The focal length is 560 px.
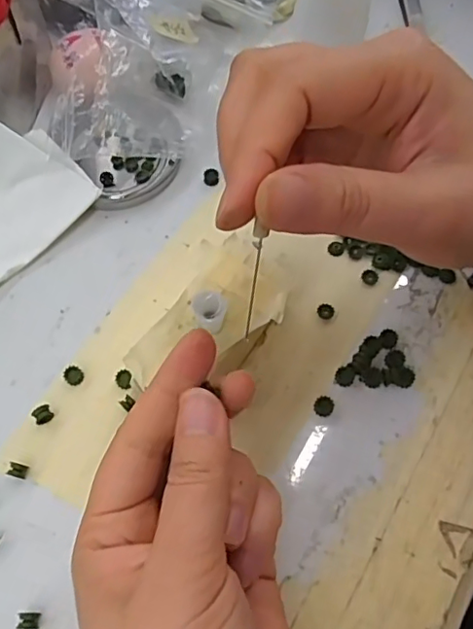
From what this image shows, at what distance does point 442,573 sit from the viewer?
0.232m

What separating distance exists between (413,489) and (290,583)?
6.6cm

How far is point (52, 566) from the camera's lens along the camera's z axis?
0.769 feet

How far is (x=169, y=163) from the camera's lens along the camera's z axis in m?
0.319

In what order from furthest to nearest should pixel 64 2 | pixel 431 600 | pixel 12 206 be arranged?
1. pixel 64 2
2. pixel 12 206
3. pixel 431 600

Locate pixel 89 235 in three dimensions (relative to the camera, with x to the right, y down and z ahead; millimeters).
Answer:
(-81, -43, 303)

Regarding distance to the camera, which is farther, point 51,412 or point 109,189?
point 109,189

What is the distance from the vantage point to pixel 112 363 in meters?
0.270

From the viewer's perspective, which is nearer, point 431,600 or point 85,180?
point 431,600

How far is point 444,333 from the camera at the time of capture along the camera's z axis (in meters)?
0.276

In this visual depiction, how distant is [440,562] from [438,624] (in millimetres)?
23

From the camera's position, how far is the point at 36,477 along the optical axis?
0.247 meters

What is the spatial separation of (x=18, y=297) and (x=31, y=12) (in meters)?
0.180

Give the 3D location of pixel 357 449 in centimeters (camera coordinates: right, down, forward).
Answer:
(5.4, 6.0, 25.3)

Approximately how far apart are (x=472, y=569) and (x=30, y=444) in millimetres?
195

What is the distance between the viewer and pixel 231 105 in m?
0.175

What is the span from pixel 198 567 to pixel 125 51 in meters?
0.259

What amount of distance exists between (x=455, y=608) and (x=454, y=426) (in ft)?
0.240

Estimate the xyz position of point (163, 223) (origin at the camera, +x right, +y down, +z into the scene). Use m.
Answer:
(-0.041, -0.050, 0.305)

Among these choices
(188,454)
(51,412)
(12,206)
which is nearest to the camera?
(188,454)

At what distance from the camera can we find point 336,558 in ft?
0.768

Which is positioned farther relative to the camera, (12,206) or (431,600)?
(12,206)

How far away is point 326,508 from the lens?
0.797 feet
